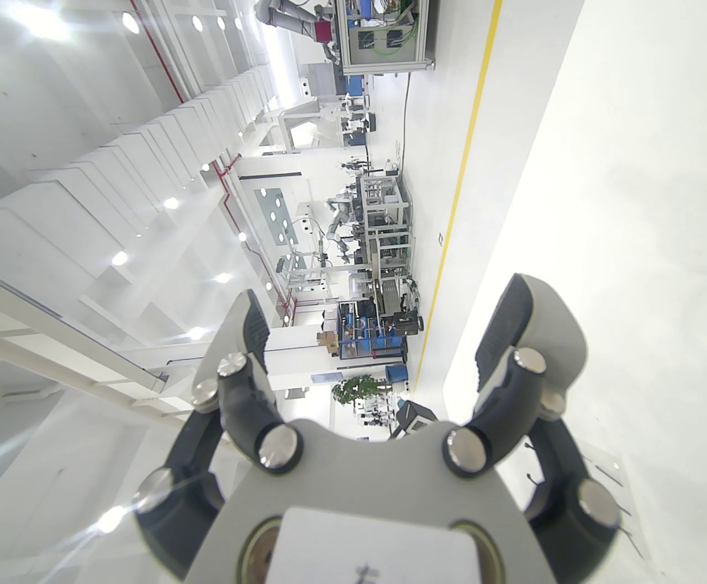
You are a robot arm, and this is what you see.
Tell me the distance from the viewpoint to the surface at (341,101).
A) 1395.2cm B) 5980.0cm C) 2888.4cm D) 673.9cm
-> D)
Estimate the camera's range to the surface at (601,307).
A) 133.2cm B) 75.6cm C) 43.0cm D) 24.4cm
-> D)
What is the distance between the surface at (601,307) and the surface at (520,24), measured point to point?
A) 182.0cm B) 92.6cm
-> A)
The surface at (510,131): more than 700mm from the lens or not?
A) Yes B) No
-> A)
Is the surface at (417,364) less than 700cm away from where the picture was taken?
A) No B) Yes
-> B)
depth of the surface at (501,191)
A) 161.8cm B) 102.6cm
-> A)
